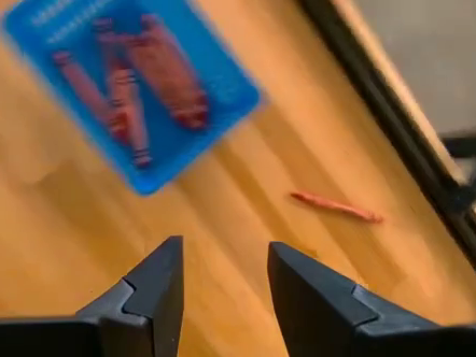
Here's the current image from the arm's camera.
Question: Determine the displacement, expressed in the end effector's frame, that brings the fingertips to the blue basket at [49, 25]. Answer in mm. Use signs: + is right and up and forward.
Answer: -124, 82, 185

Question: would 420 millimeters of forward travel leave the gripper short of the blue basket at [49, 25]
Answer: No

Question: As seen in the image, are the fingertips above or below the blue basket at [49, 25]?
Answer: Below

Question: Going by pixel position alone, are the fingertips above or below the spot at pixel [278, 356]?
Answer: Above

